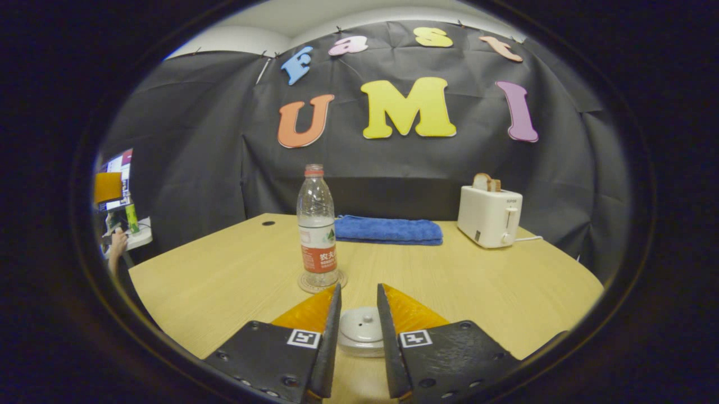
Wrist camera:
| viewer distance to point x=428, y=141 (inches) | 23 |
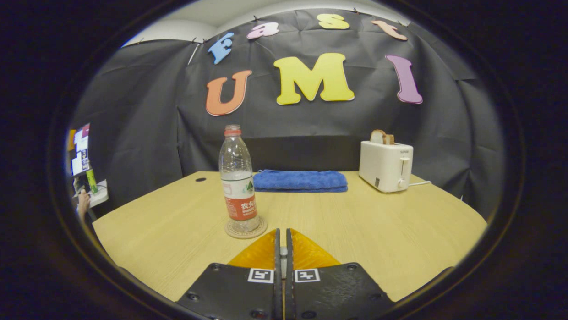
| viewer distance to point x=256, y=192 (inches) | 18 |
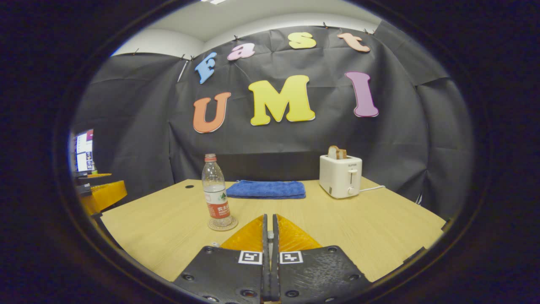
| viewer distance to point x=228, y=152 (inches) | 30 |
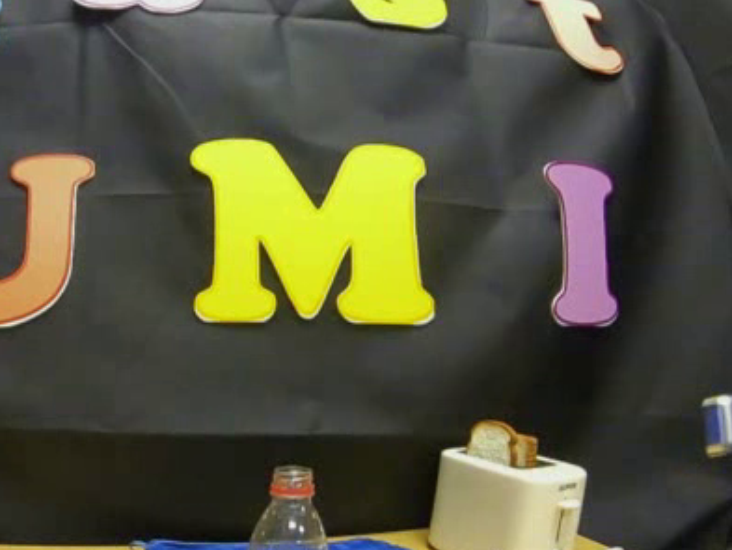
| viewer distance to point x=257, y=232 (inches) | 32 |
